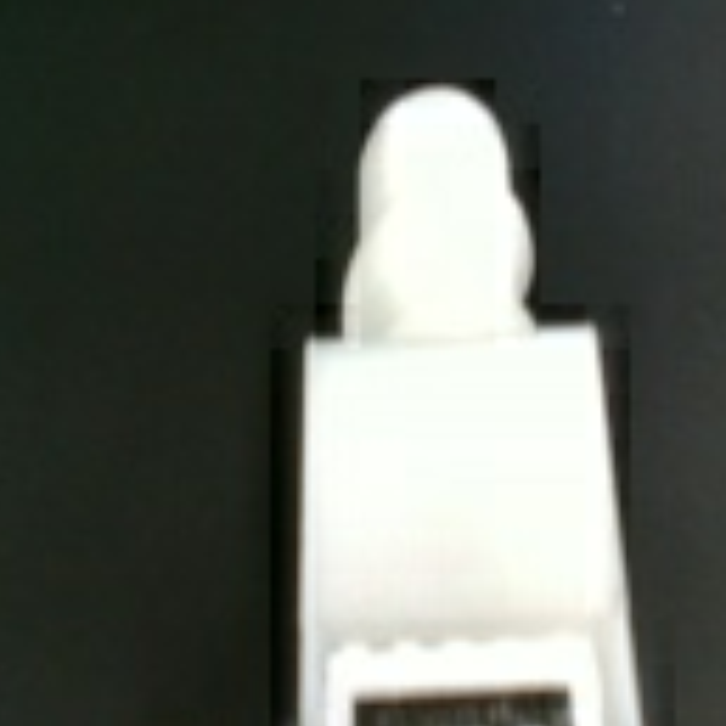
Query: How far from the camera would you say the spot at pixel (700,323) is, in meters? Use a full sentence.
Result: Looking through the camera, the spot at pixel (700,323) is about 0.126 m away.
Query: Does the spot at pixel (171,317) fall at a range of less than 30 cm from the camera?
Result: Yes
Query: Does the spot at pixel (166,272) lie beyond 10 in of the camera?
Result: No
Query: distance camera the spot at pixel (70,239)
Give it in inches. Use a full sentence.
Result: The camera is separated from the spot at pixel (70,239) by 5.4 in.
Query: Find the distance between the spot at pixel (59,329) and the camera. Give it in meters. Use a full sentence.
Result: Seen from the camera, the spot at pixel (59,329) lies at a depth of 0.132 m.
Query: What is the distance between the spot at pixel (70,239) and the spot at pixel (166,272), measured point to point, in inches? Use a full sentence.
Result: A string stretched from the spot at pixel (70,239) to the spot at pixel (166,272) would measure 0.6 in.
